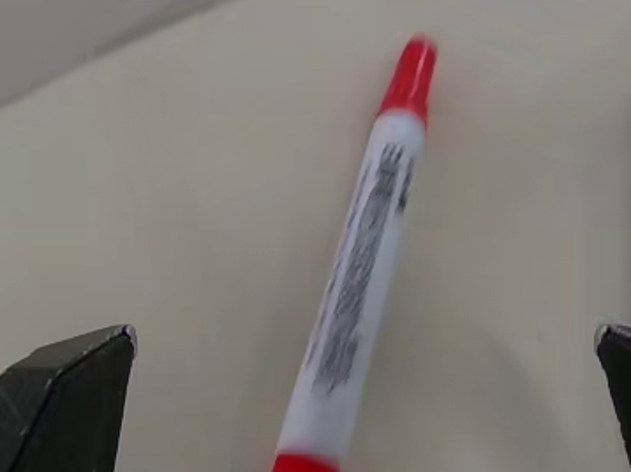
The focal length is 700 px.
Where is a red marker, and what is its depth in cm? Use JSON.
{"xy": [318, 432], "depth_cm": 14.0}
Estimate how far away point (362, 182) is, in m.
0.17
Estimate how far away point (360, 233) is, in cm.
16.4
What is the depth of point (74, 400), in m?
0.08
